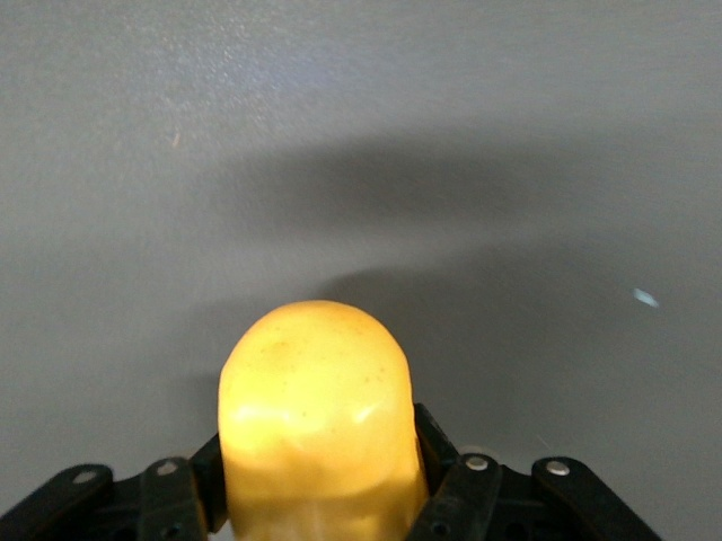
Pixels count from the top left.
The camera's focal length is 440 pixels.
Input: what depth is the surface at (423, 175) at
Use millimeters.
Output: around 147 millimeters
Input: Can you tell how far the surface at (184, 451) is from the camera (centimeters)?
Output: around 18 centimeters
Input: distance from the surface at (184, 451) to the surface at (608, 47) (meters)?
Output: around 0.21 meters
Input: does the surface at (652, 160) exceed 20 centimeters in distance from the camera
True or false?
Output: false
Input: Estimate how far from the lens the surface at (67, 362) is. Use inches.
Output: around 6 inches
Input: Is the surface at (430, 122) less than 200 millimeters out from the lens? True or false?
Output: true
